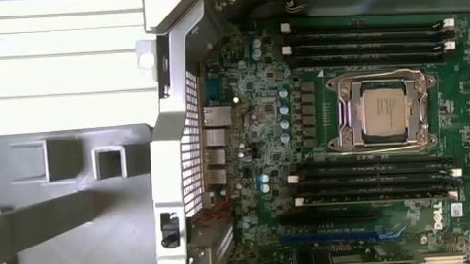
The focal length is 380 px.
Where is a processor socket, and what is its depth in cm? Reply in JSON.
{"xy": [383, 105], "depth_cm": 35.0}
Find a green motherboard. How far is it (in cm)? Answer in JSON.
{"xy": [443, 203], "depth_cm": 35.9}
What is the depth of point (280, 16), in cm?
35.0
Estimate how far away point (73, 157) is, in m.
0.37
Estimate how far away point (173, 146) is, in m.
0.21
